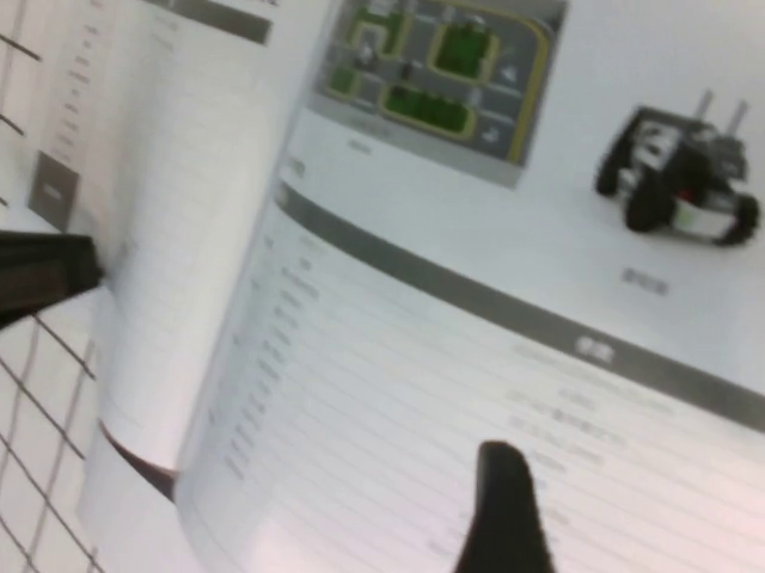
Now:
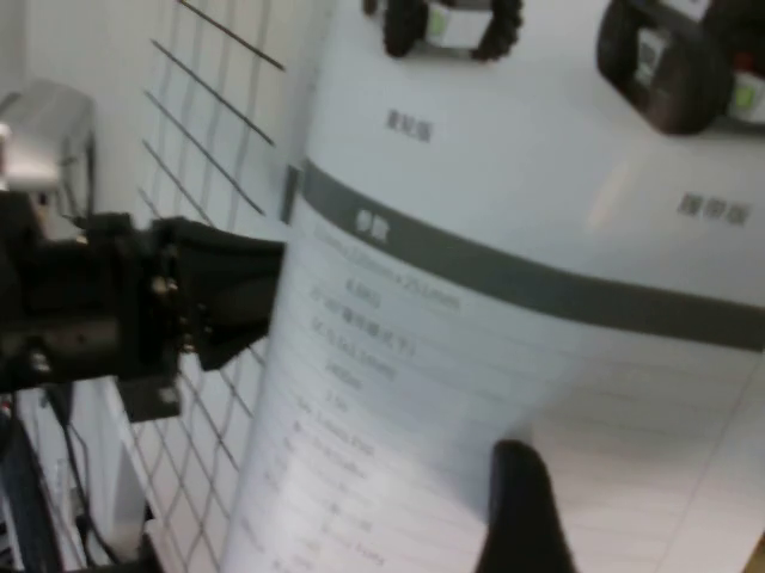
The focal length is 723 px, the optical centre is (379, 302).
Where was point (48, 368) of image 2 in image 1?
out of view
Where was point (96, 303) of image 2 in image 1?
out of view
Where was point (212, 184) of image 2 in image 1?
out of view
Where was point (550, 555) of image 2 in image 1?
on the gripper
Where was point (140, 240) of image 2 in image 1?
out of view
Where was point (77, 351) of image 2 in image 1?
out of view
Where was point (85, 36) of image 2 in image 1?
out of view
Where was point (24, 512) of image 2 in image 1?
out of view
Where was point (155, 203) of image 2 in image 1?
out of view
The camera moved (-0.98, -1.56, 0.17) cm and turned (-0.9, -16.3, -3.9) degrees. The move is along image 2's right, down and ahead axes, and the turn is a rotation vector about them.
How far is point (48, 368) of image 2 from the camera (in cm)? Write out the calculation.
In image 1: out of view, so can't triangulate
Estimated depth ≈ 30.1 cm
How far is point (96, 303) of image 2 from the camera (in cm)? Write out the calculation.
In image 1: out of view, so can't triangulate
Estimated depth ≈ 30.1 cm
